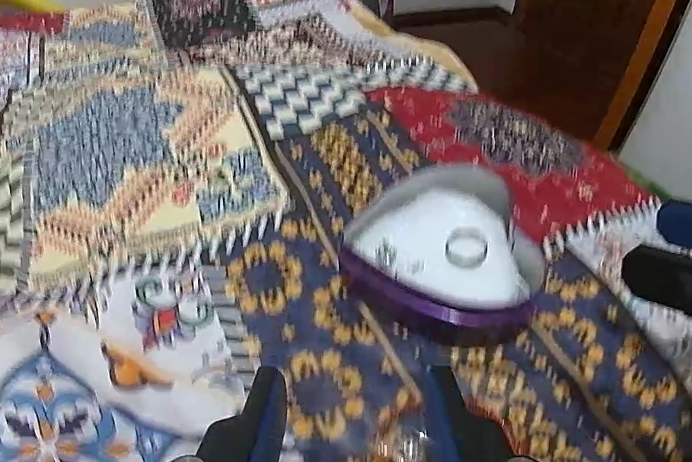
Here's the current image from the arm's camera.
Hey, how wide's the purple heart-shaped jewelry box? Reply in plain English.

86 millimetres

Checking: how far is the purple heart-shaped jewelry box from my camera right now? Reply in plain English.

206 millimetres or so.

Let me know the depth of the patchwork bed cover. Reply in plain English.

Somewhere near 260 millimetres.

